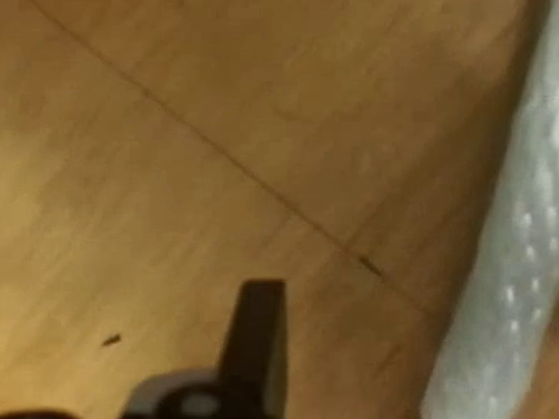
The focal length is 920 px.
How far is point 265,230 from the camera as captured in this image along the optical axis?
17.6cm

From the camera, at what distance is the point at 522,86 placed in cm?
16.6

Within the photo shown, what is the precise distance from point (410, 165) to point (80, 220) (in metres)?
0.06

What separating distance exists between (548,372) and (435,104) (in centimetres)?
5.6

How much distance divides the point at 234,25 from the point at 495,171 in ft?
0.18

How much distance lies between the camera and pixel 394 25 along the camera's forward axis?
16.7 cm

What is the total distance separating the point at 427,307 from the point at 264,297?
0.04 m

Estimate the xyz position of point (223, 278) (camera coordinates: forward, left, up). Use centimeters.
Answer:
(17.8, 1.1, -1.3)

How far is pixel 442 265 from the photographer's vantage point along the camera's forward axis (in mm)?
173

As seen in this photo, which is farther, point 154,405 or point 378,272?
point 378,272

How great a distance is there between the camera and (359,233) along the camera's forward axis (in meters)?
0.17

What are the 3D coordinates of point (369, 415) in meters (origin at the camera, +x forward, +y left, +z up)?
(0.179, -0.018, -0.041)

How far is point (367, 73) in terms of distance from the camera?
16.9cm

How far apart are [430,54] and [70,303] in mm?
84

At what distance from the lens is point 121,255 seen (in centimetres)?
17.9

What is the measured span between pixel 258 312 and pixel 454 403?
1.91 inches

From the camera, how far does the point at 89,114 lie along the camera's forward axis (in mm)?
176

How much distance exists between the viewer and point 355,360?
178 mm

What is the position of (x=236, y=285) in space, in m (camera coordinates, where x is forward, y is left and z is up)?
(0.178, 0.008, -0.015)
